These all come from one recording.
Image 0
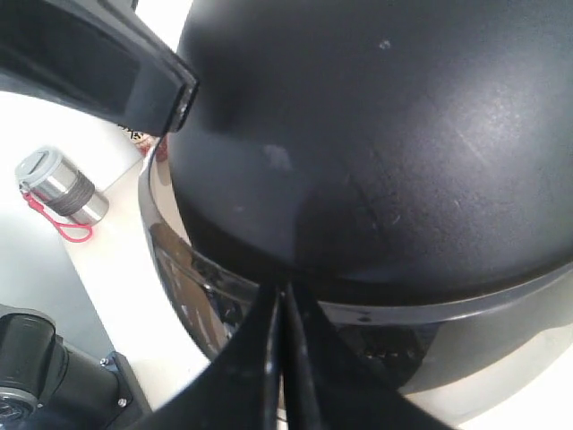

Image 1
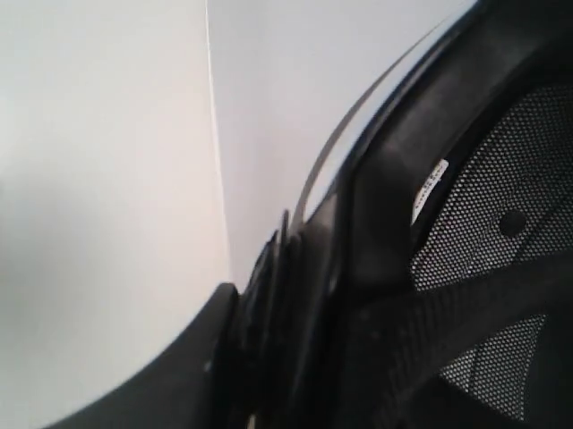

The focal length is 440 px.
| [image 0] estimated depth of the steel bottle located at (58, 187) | 75.7cm. |
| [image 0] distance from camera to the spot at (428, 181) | 11.5cm. |
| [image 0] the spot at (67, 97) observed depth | 11.0cm. |
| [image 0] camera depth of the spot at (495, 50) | 11.0cm. |
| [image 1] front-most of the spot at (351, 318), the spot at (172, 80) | The spot at (351, 318). |
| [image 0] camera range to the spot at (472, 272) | 11.7cm. |
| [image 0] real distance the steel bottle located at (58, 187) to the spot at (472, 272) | 77.5cm. |
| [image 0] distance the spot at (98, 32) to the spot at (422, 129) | 8.3cm. |
